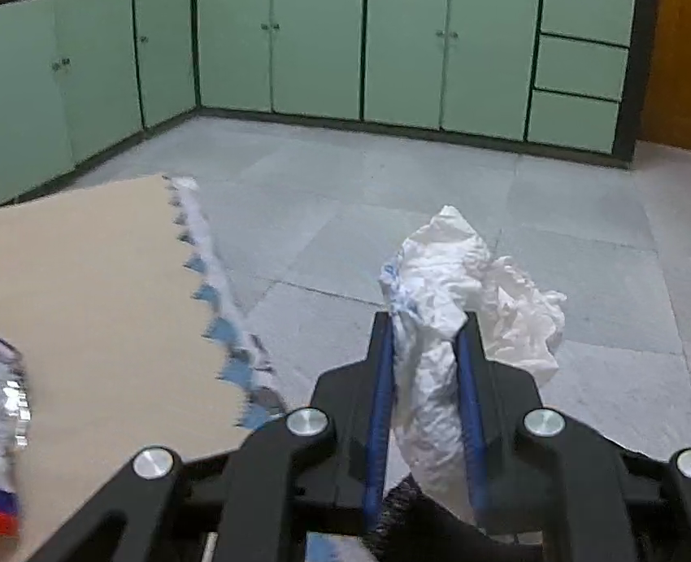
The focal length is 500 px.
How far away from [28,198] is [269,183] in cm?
97.4

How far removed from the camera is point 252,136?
7.151 ft

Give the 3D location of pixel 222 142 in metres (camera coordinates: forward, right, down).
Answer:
(2.110, -0.558, -0.591)

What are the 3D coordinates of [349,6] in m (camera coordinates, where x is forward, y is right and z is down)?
(1.886, -0.012, -1.148)

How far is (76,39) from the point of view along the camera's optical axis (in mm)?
1600

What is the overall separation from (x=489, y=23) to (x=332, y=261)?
3.890ft

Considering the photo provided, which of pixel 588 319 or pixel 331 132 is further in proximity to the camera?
pixel 331 132

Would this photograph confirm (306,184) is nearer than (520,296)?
No

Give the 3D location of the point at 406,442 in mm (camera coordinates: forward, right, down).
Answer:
(112, 13, 38)

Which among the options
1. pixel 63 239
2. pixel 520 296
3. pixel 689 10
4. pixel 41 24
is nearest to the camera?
pixel 520 296

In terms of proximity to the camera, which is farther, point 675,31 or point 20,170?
point 675,31

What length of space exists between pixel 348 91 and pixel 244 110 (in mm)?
592

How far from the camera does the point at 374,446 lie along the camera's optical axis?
83 millimetres

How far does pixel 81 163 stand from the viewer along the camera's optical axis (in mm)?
1846

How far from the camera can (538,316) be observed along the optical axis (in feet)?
0.47

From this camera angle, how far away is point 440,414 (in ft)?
0.35

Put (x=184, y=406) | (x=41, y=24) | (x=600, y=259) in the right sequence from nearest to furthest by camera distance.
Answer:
(x=184, y=406)
(x=600, y=259)
(x=41, y=24)

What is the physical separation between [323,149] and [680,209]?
1.44m

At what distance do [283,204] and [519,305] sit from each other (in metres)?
1.49

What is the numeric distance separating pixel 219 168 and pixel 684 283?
1.64 m

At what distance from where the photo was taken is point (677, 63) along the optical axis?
1.89 metres

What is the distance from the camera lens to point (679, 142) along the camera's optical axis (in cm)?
209.4

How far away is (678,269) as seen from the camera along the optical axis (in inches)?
47.09
